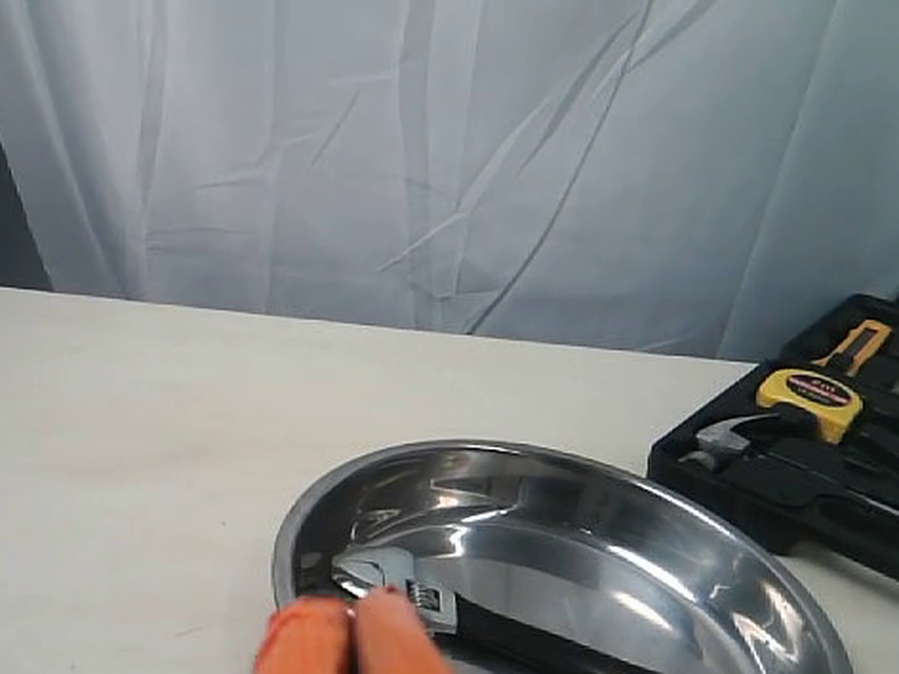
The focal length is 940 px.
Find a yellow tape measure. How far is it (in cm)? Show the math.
Position in the image: (827, 398)
Endpoints: (769, 377), (851, 421)
Span in the image = sqrt((851 - 769)^2 + (421 - 377)^2) = 93 px
True span: about 5.8 cm
Depth = focal length * true span / span in the image = 940 * 5.8 / 93 = 58.6 cm
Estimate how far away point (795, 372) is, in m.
0.65
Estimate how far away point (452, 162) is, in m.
0.77
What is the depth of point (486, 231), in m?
0.80
